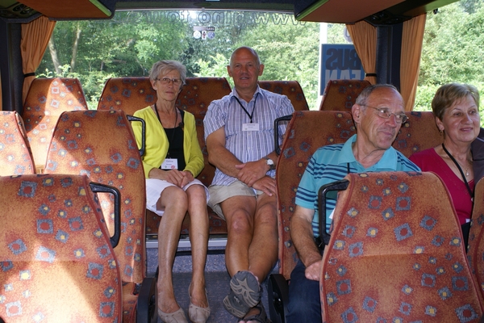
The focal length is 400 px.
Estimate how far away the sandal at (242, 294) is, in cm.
144.1
